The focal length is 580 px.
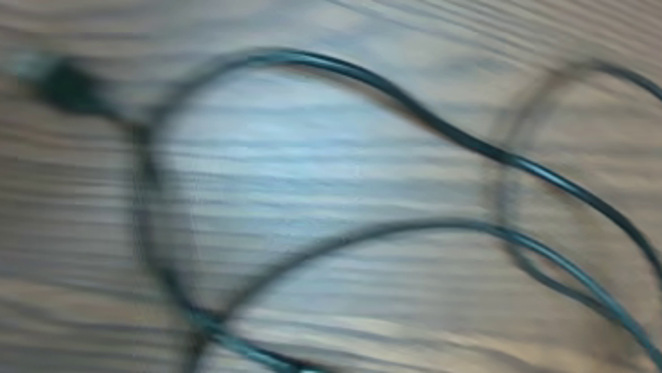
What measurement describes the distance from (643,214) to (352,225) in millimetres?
150

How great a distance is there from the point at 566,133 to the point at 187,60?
0.543 ft

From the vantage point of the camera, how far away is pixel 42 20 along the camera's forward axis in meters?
0.20

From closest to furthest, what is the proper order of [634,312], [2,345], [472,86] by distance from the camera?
[2,345], [472,86], [634,312]

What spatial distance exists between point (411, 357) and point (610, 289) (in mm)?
108

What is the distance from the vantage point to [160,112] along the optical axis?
0.702 feet

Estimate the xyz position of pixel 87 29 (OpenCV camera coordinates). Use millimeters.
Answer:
(-82, -52, 207)

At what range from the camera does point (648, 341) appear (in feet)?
0.92

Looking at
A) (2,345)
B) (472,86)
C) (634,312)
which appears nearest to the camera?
(2,345)

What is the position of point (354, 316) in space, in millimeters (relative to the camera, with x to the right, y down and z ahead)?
(10, 54, 236)

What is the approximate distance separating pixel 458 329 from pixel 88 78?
0.17 m

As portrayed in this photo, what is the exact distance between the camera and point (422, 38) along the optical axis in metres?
0.24

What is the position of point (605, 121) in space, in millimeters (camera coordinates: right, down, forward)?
(128, -30, 268)

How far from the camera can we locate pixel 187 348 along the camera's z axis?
0.715 ft

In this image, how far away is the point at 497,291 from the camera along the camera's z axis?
254mm

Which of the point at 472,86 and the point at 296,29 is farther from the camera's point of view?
the point at 472,86

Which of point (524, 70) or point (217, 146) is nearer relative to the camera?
point (217, 146)

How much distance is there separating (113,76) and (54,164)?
3.6 centimetres

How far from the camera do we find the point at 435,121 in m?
0.24

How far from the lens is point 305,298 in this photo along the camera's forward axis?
0.755 ft

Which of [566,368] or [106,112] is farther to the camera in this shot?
[566,368]

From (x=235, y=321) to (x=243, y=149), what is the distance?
66mm

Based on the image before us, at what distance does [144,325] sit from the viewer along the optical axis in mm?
213
